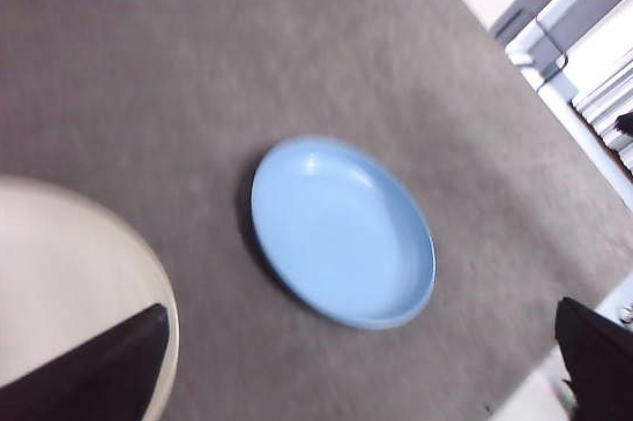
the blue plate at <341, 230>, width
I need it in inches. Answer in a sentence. Side to side, the width of the blue plate at <341, 230> is about 7.9 in.
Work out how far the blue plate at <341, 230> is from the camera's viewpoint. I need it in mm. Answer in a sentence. In this image, the depth of the blue plate at <341, 230> is roughly 509 mm.
